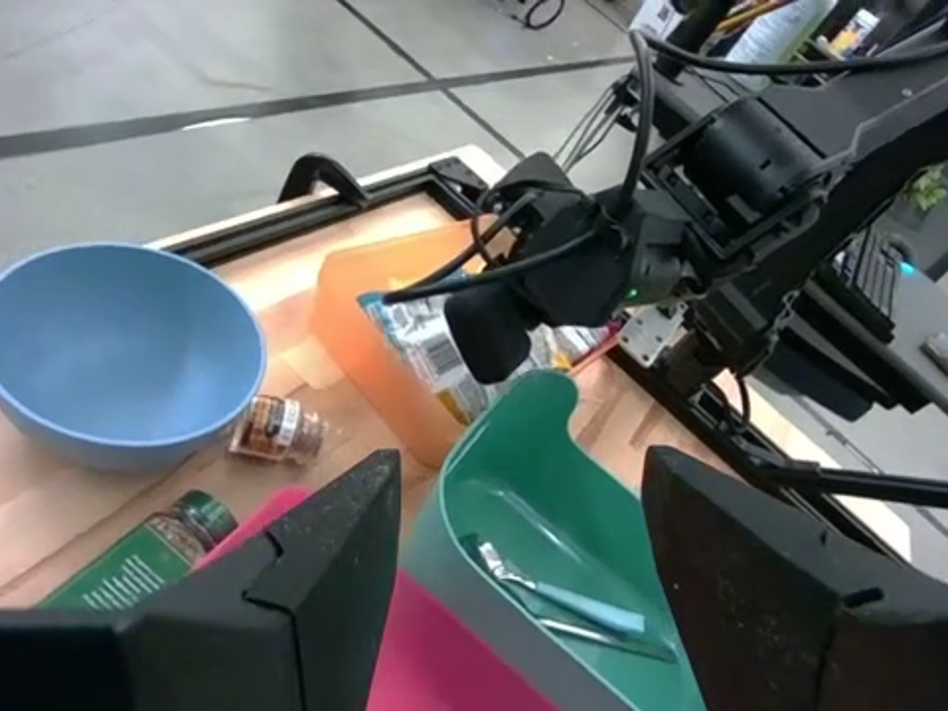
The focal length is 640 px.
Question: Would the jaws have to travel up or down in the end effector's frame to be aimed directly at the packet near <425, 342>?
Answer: down

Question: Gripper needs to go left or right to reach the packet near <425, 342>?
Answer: left

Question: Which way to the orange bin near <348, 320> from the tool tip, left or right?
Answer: left

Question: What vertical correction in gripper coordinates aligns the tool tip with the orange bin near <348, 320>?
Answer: 3.3 inches down

